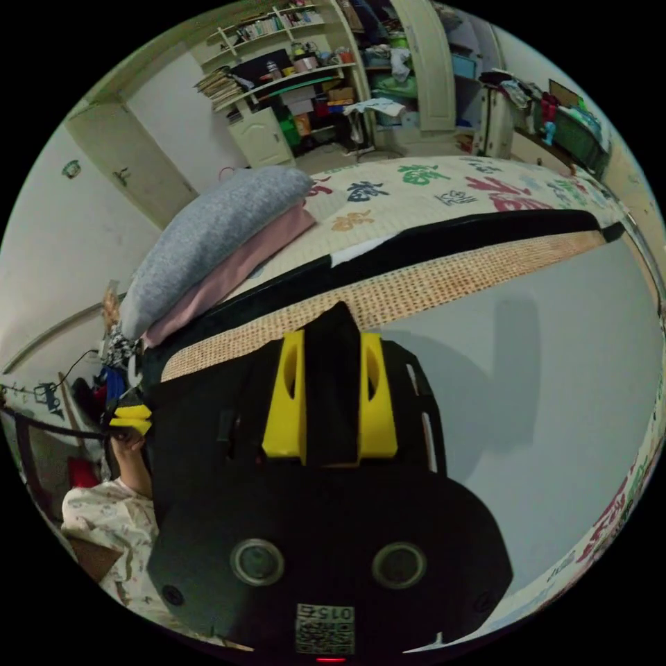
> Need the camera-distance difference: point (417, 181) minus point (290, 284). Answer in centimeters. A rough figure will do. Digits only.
6
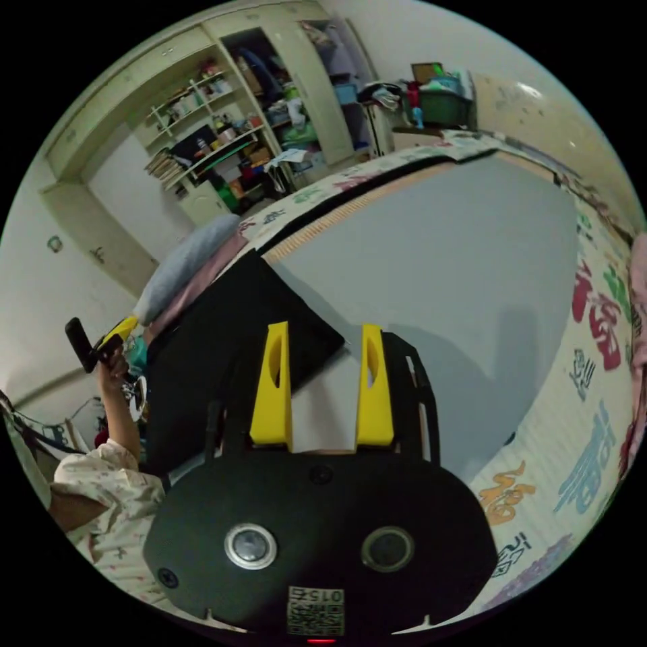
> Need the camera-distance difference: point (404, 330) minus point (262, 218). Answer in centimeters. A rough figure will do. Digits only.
-45
